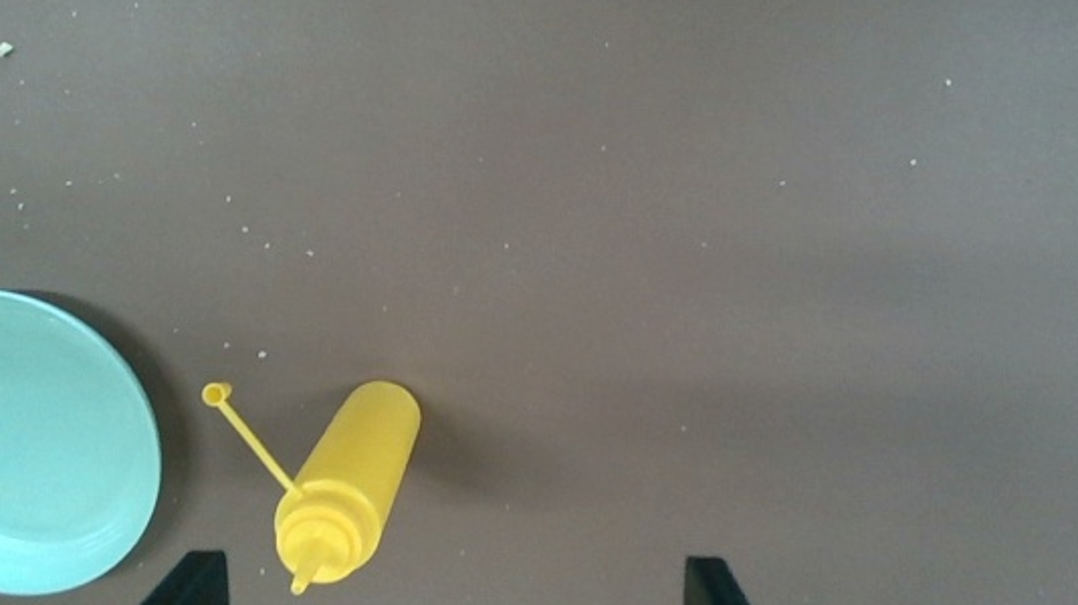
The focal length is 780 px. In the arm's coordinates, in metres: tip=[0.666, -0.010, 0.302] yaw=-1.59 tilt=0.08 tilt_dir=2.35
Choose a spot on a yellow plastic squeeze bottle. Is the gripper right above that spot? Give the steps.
Yellow plastic squeeze bottle: at (334, 509)
Where the gripper would land: (520, 303)
Error right in the image ≈ -0.073 m
Error up in the image ≈ -0.059 m
Image right, in the arm's axes = (cos(yaw), sin(yaw)) = (cos(-1.59), sin(-1.59)) = (-0.019, -1.000)
Image up, in the arm's axes = (-sin(yaw), cos(yaw)) = (1.000, -0.019)
Move = error right · image right + error up · image up = -0.073 · (-0.019, -1.000) + (-0.059) · (1.000, -0.019) = (-0.058, 0.074) m
Goal = tip + move = (0.666, -0.010) + (-0.058, 0.074) = (0.608, 0.064) m
Distance to move = √((-0.058)² + 0.074²) = 0.094 m
Lined up (within 0.02 m)? 0.094 ≥ 0.02, so no
